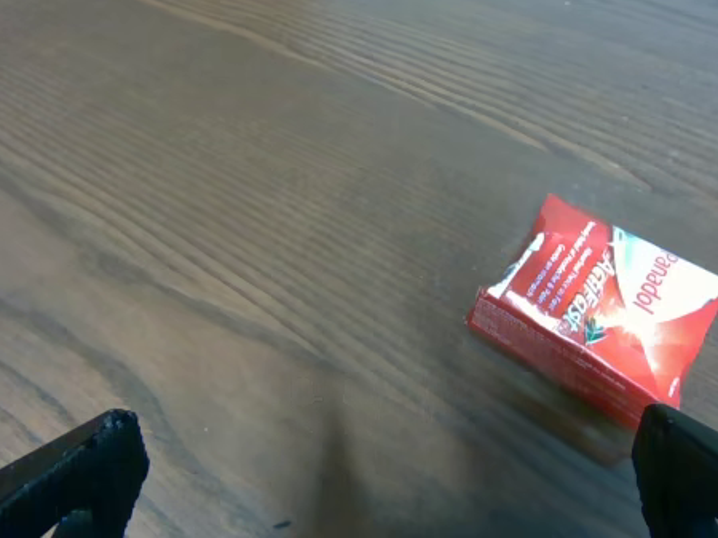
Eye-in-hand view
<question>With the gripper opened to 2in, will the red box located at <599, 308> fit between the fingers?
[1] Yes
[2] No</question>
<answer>2</answer>
